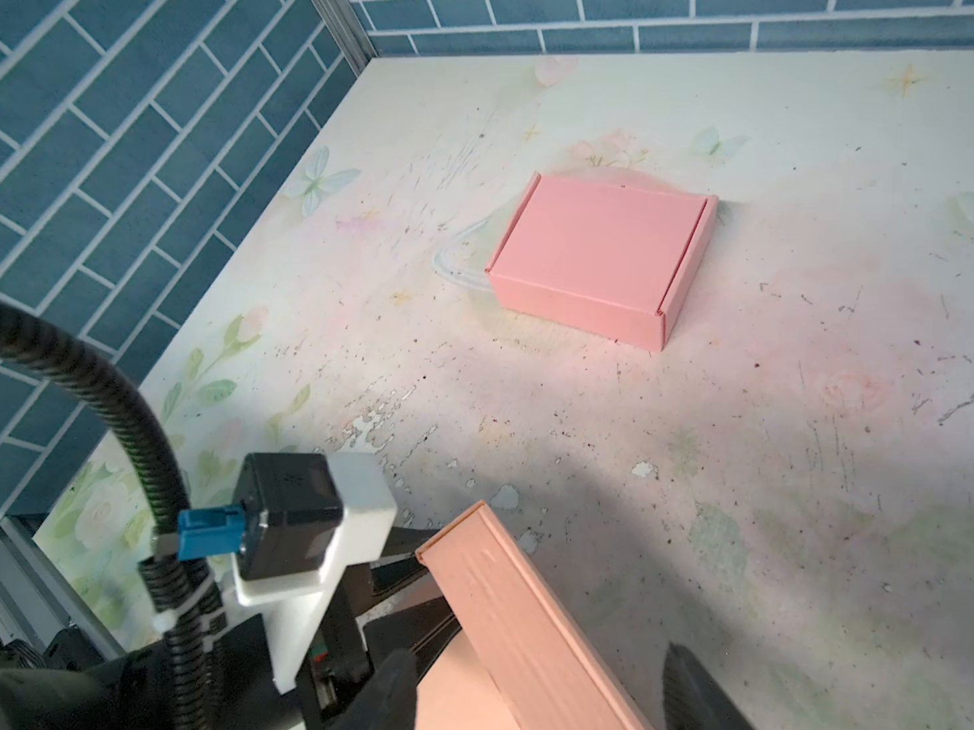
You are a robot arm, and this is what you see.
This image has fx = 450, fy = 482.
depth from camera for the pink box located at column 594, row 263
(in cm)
Around 34.0 cm
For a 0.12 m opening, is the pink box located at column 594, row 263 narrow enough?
No
